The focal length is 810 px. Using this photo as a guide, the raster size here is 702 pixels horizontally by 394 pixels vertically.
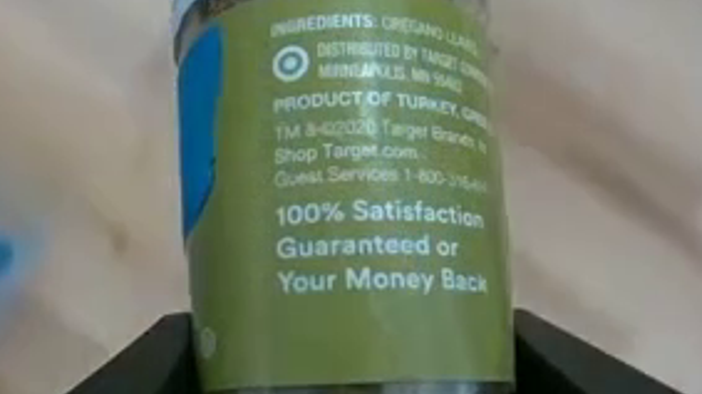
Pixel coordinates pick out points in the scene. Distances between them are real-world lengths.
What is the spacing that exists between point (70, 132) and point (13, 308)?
82 millimetres

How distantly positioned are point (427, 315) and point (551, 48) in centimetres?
25.5

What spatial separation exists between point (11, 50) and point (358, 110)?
299 millimetres

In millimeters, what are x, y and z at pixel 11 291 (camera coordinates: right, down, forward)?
(-149, 41, 342)

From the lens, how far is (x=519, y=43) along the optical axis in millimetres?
325

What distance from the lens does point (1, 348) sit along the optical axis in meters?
0.347

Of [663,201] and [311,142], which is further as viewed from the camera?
[663,201]

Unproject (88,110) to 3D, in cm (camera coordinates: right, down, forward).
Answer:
(-11.5, -3.8, 34.5)

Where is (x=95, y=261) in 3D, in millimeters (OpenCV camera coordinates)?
(-115, 29, 354)

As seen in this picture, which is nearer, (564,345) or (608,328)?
(564,345)

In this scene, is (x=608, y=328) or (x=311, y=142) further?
(x=608, y=328)

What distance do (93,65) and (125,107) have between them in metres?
0.023

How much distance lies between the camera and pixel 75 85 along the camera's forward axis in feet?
1.130

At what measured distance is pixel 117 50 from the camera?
1.117 feet

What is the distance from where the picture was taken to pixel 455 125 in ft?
0.318

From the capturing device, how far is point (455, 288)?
9.1 cm

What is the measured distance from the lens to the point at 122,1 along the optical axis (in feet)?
1.108

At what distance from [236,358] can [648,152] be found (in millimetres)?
270

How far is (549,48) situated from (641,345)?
125mm

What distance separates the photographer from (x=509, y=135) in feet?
1.082

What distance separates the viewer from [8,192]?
35.2 centimetres
